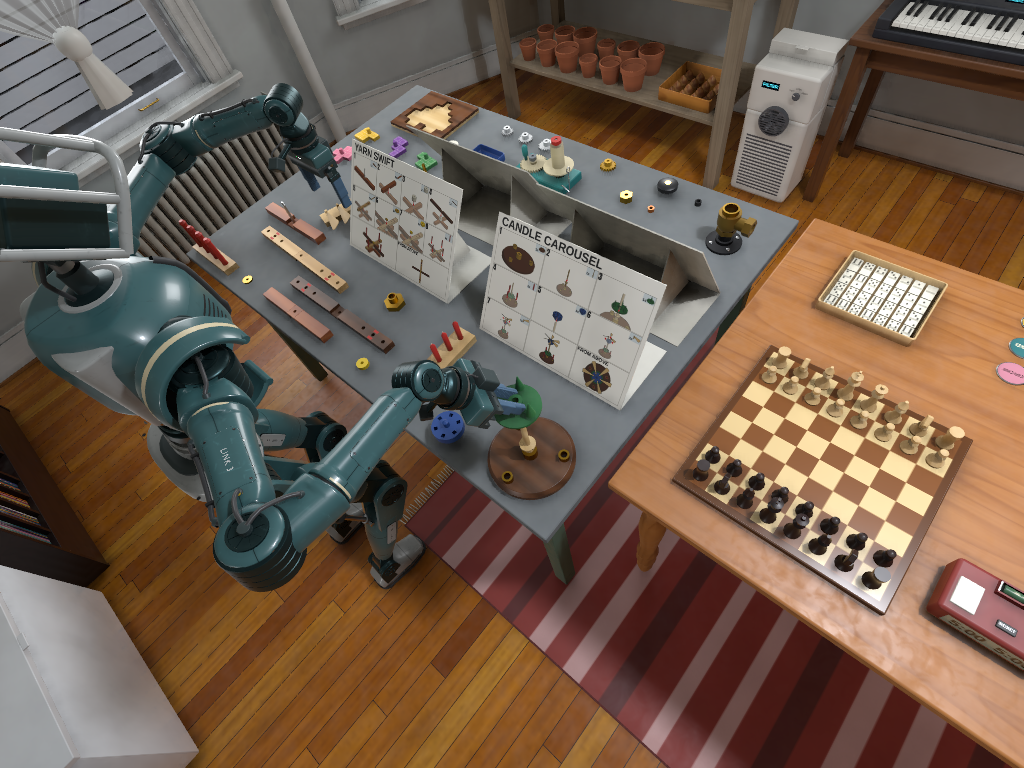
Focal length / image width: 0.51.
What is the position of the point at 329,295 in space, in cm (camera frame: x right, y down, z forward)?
(-51.6, -25.0, 152.3)

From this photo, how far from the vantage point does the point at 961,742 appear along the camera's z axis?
1.367 metres

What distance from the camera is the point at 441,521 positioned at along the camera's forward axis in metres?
1.897

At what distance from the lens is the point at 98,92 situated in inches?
89.38

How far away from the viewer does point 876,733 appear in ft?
4.602

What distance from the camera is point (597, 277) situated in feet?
3.610

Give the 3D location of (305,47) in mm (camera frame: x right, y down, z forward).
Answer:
(-1083, -1765, 2823)

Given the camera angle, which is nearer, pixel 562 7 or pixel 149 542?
pixel 149 542

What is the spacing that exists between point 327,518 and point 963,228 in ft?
8.999

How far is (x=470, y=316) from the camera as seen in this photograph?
1.399 meters

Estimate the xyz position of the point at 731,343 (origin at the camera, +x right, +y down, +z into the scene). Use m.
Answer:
(0.503, -0.093, 1.233)

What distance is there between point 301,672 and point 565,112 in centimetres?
301.5

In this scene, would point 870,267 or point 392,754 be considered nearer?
point 870,267

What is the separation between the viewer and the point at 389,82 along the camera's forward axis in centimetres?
322.5

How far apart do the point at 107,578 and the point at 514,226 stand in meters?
2.004

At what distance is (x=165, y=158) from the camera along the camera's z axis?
1.121m

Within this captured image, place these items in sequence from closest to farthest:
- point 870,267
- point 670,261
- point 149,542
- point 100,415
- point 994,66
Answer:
point 670,261 < point 870,267 < point 994,66 < point 149,542 < point 100,415

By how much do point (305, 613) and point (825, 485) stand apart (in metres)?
1.614

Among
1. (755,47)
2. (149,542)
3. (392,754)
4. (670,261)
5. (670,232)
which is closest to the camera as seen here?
(670,261)

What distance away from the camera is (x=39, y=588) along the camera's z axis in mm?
1656

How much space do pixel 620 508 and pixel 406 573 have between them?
75.6 cm

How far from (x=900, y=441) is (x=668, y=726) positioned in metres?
0.993

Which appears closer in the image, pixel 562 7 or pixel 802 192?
pixel 802 192
